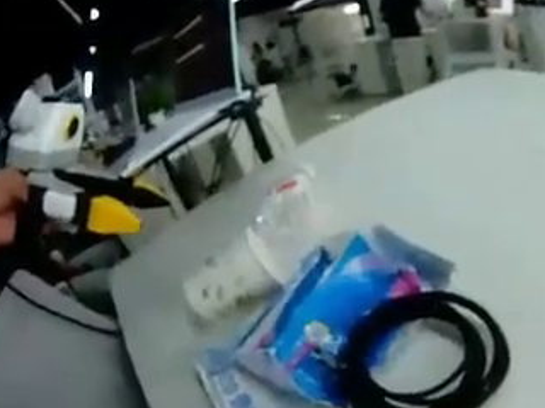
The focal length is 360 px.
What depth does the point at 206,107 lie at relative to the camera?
67.3 cm

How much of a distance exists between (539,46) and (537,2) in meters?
1.03

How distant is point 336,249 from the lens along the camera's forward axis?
0.31 metres

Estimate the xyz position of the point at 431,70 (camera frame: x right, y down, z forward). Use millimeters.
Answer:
(1425, -1385, 3130)

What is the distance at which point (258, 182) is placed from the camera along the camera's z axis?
25.17 inches

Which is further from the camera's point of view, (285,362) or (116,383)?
(116,383)

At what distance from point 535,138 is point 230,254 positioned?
0.47m

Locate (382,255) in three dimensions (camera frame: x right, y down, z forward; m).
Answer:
(0.088, 0.041, 0.277)

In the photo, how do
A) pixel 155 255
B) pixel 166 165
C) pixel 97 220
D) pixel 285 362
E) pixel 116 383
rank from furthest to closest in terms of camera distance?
pixel 166 165 → pixel 155 255 → pixel 116 383 → pixel 97 220 → pixel 285 362

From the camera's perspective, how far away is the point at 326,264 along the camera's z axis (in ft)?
1.01

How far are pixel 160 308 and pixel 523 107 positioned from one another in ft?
2.35

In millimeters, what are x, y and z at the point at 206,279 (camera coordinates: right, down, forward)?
(-60, 65, 318)

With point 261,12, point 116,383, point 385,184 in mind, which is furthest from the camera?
point 261,12

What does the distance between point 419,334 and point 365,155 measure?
0.38 meters

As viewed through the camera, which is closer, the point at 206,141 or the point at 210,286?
the point at 210,286

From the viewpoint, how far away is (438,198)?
0.38 meters

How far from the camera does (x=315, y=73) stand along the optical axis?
460.7 centimetres

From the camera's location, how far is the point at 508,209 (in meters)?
0.32

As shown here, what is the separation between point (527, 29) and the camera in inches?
76.75

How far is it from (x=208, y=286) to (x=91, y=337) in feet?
0.63

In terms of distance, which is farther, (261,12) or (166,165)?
(261,12)

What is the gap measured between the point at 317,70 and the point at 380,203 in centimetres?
453.9

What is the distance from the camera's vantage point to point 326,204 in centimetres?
46.5
